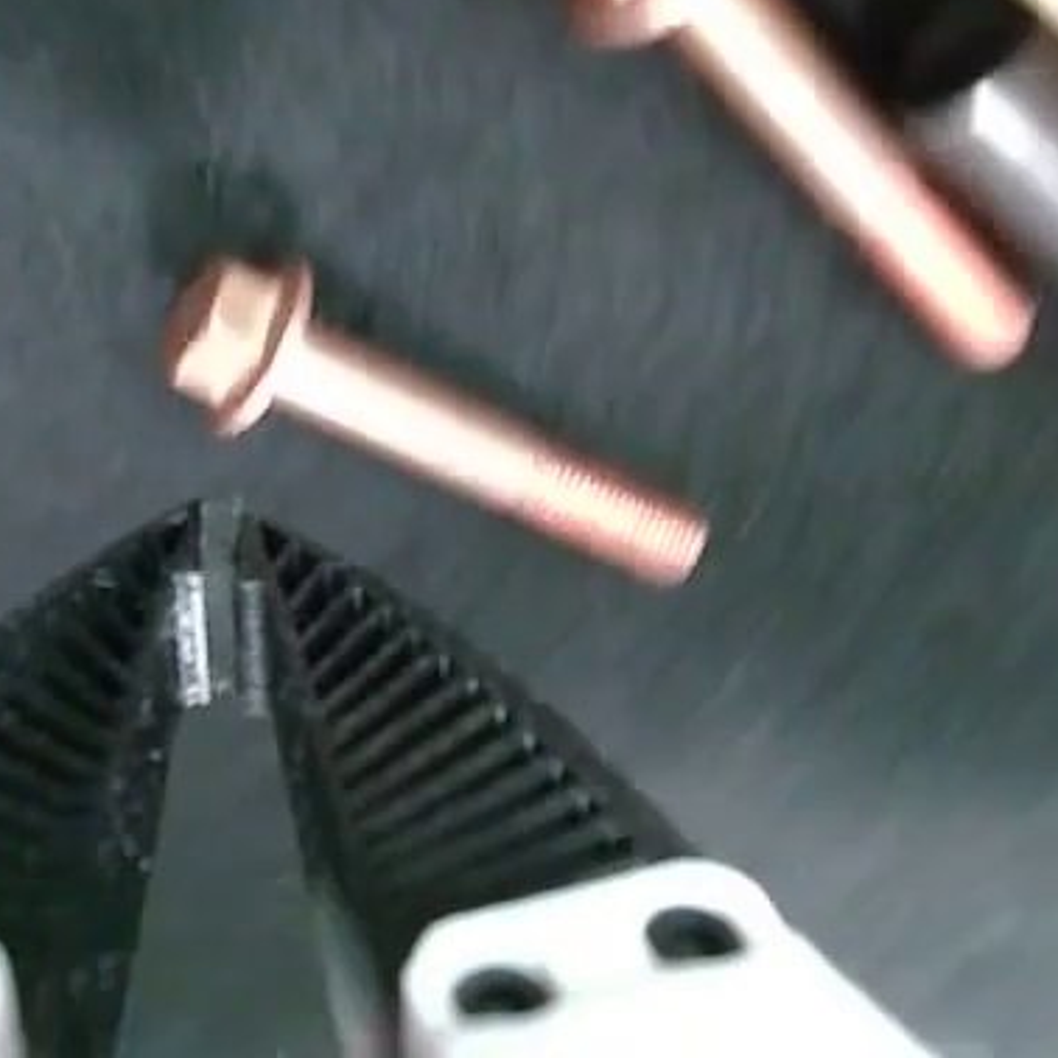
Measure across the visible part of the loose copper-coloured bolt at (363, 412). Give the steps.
True size ≈ 6.5 cm
Edges: (182, 297), (588, 556)
Size in the image = sqrt((588 - 182)^2 + (556 - 297)^2) = 482 px
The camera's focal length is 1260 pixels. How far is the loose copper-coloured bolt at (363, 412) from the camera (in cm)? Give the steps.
Depth = focal length * true size / size in the image = 1260 * 6.5 / 482 = 17.0 cm
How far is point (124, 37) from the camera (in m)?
0.142
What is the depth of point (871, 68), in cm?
13.1
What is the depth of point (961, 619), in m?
0.167
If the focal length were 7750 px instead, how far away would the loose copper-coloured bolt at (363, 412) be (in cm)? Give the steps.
Depth = focal length * true size / size in the image = 7750 * 6.5 / 482 = 104.5 cm
